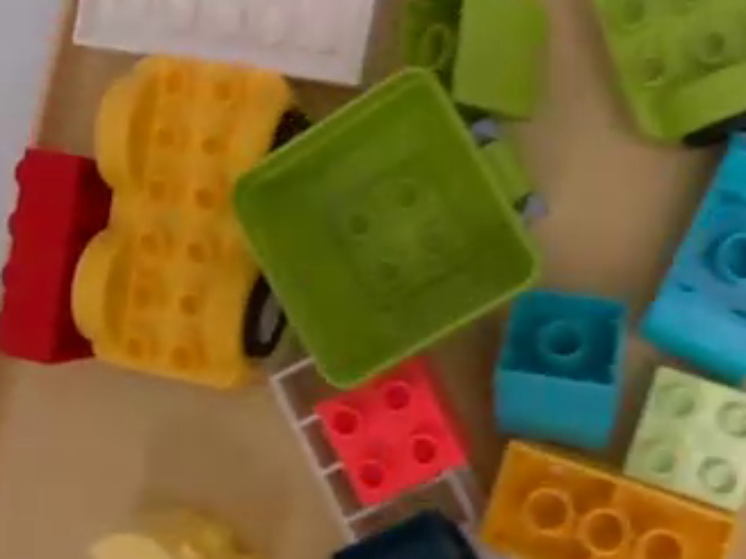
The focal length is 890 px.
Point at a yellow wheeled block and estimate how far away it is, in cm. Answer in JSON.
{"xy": [176, 174], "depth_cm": 27.0}
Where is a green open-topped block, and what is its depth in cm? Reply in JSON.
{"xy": [386, 231], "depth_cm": 25.1}
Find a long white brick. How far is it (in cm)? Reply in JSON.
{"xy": [229, 10], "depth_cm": 27.6}
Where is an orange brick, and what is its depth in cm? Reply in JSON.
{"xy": [612, 537], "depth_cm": 24.8}
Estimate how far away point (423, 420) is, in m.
0.244
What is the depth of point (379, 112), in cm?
24.0
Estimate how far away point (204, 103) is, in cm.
26.5
